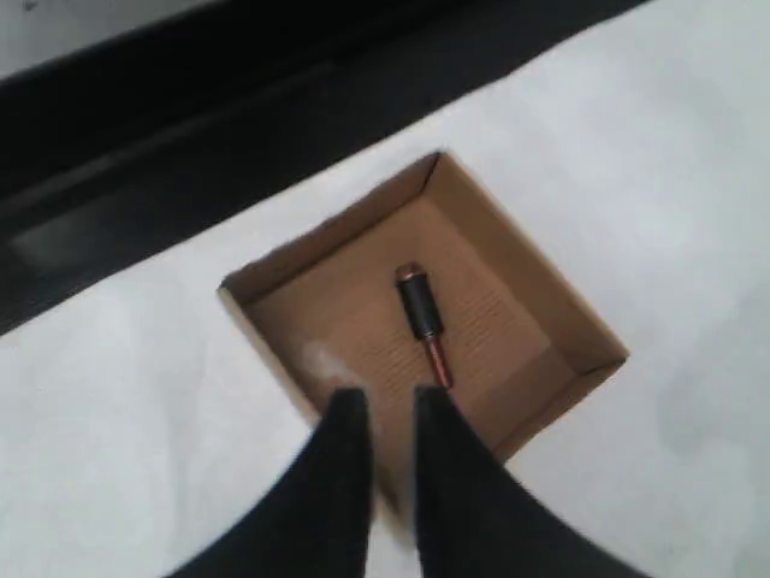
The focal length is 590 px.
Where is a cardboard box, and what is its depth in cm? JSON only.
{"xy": [529, 284], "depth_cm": 37.3}
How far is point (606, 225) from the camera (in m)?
0.424
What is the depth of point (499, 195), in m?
0.419
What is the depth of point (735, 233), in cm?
43.6
